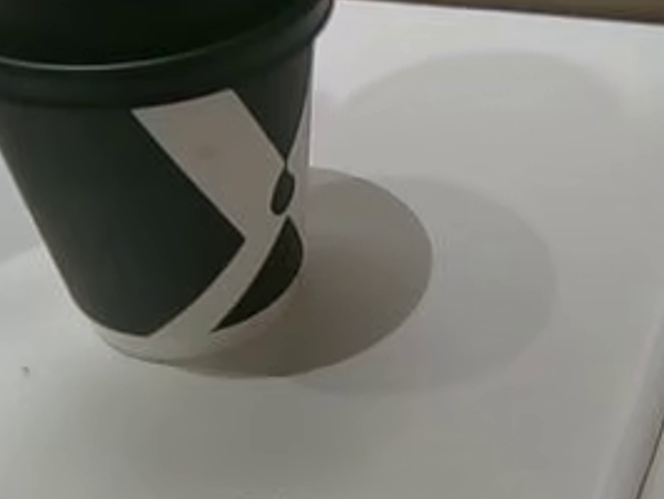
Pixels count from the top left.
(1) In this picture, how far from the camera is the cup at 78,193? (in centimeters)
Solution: ~20.9 cm
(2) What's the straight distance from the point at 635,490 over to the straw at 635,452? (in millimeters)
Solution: ~11 mm
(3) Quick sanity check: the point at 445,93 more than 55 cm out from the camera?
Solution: nope
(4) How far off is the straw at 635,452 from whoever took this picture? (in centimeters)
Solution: ~22.2 cm
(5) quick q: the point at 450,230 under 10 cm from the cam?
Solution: nope
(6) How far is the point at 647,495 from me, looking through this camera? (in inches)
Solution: ~8.4 in
